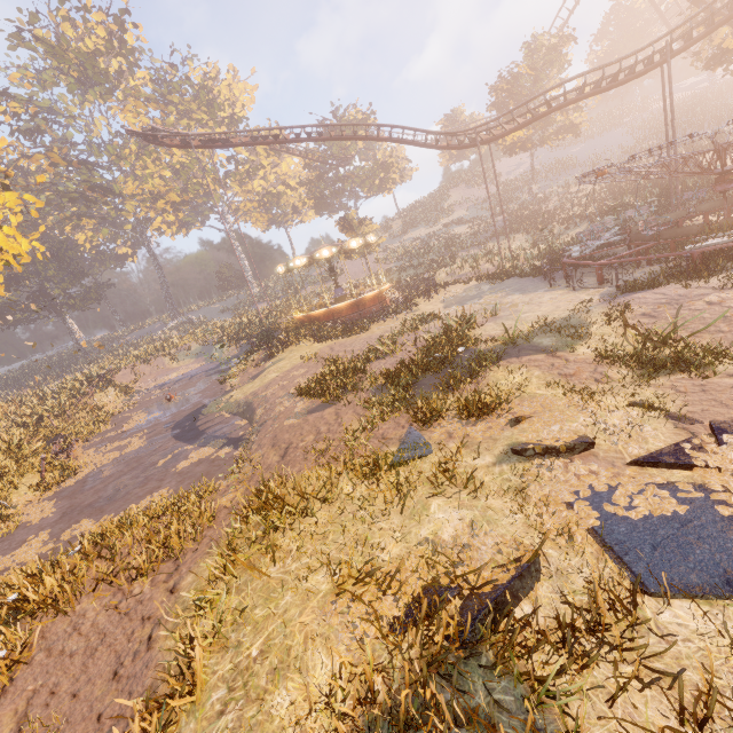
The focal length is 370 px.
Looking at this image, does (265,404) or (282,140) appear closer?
(265,404)

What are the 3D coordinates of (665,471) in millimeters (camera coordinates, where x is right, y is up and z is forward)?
(4083, -1429, 4996)

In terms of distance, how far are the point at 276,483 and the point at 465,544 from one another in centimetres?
398

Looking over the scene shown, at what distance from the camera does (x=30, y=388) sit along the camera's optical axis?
44.3 m

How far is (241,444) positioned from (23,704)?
7.19 m

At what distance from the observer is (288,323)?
28.3 metres

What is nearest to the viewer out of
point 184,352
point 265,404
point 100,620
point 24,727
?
point 24,727

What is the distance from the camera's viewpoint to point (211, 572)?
5379 millimetres

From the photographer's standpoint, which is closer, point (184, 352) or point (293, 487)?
point (293, 487)

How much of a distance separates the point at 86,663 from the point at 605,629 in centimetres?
624

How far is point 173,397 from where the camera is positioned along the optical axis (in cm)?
2131

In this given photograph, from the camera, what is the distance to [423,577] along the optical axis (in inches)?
167

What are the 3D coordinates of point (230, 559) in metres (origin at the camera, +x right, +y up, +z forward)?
(-1.85, -2.63, 5.00)

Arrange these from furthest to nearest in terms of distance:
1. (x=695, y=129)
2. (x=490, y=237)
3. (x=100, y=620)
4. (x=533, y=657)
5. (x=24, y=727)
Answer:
(x=695, y=129) > (x=490, y=237) > (x=100, y=620) > (x=24, y=727) > (x=533, y=657)

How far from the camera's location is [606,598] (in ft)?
12.2

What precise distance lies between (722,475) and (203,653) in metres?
6.30

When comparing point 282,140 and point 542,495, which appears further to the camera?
point 282,140

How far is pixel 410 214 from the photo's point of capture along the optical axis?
221ft

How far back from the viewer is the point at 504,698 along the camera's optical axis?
10.0 ft

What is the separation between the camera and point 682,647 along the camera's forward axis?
3.15 meters

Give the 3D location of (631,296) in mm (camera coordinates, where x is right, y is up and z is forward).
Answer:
(8122, 2158, 11227)

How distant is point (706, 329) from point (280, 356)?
17.7 m

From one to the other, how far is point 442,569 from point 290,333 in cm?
2042
